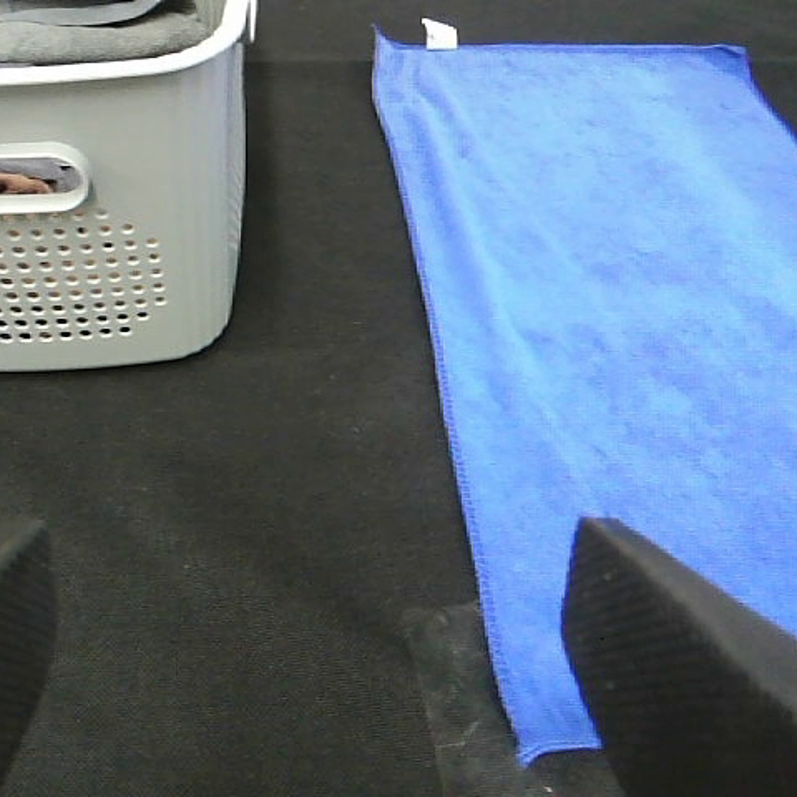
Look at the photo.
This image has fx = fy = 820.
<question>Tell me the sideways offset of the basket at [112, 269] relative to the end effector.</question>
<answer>9.3 cm to the left</answer>
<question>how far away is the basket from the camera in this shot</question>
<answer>Roughly 40.2 cm</answer>
